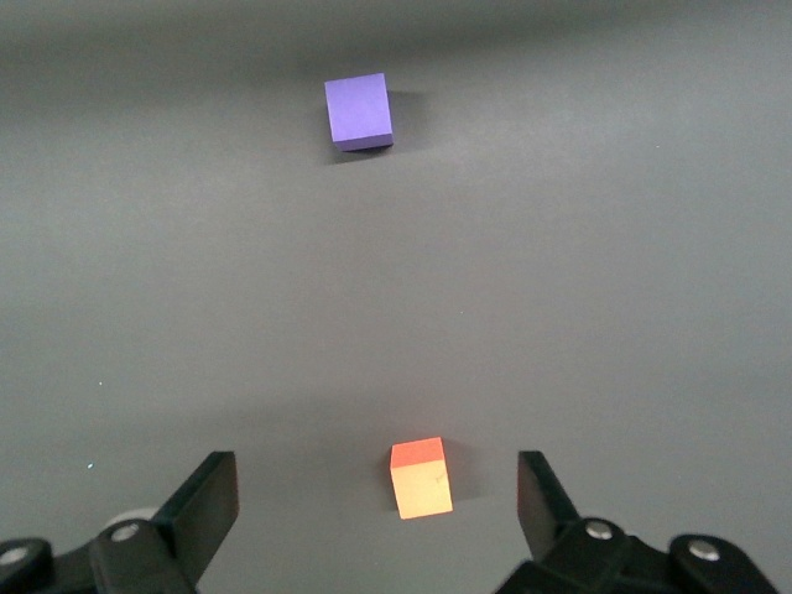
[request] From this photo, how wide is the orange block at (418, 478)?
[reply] approx. 63 mm
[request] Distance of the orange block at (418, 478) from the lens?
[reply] approx. 540 mm
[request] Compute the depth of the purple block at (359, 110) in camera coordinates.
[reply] approx. 487 mm
